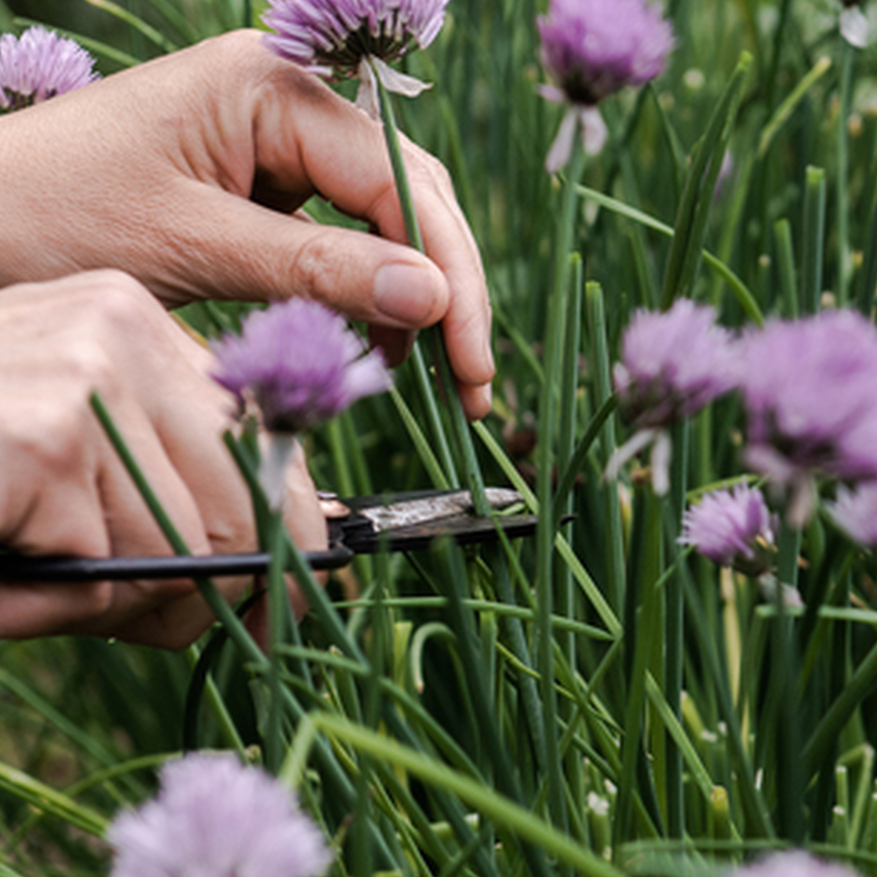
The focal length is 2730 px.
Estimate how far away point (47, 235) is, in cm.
85.1
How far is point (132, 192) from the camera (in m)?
0.835
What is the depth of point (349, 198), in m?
0.841
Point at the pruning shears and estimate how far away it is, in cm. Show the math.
Position in the image: (338, 547)
Edges: (1, 575), (532, 512)
Apparent span = √((532 - 1)² + (575 - 512)²) = 535 px
Physical span ≈ 14.6 cm
Distance = focal length · physical span / apparent span = 2730 · 14.6 / 535 = 74.5 cm
